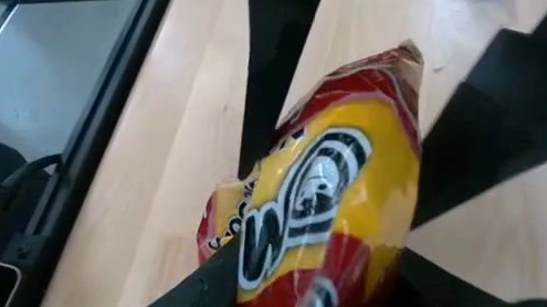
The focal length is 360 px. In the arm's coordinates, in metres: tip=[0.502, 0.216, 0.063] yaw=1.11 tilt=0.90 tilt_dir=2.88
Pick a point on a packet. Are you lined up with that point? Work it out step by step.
Packet: pixel (328, 209)
Spot straight below the gripper: (296, 247)
Offset right in the image ≈ 0.012 m
Offset up in the image ≈ -0.009 m (measured in the arm's xy plane; from this camera angle, the point appears above the landing spot)
Image right, in the arm's axes = (cos(yaw), sin(yaw)) = (cos(1.11), sin(1.11)) = (0.445, 0.896)
Image up, in the arm's axes = (-sin(yaw), cos(yaw)) = (-0.896, 0.445)
Move = offset right × image right + offset up × image up = 0.012 × (0.445, 0.896) + (-0.009) × (-0.896, 0.445) = (0.013, 0.007) m
Target = tip + move = (0.502, 0.216) + (0.013, 0.007) = (0.515, 0.223) m
Length of the move = √(0.013² + 0.007²) = 0.015 m
Lined up (within 0.02 m)? 0.015 < 0.02, so yes
